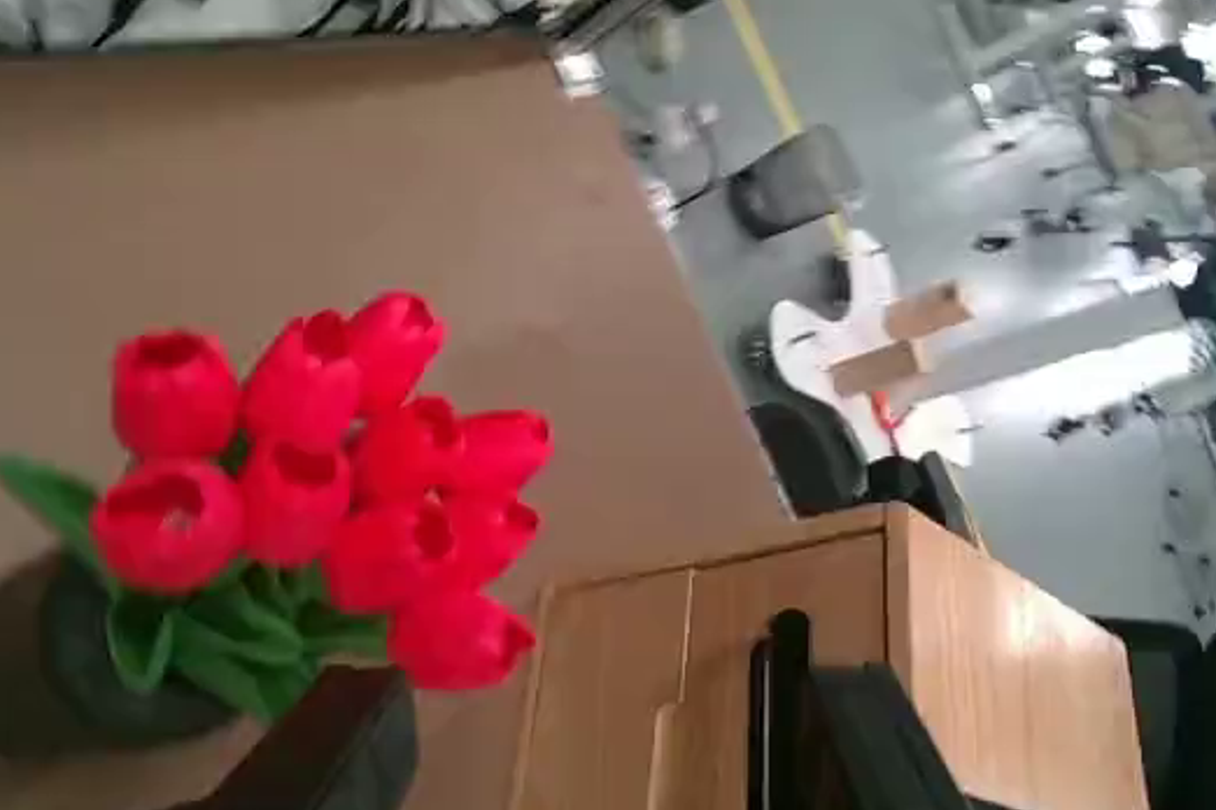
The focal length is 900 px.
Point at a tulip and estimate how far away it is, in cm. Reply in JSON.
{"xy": [171, 378], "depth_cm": 24.5}
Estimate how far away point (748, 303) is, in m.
2.545
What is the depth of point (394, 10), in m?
0.771
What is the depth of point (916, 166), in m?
3.740
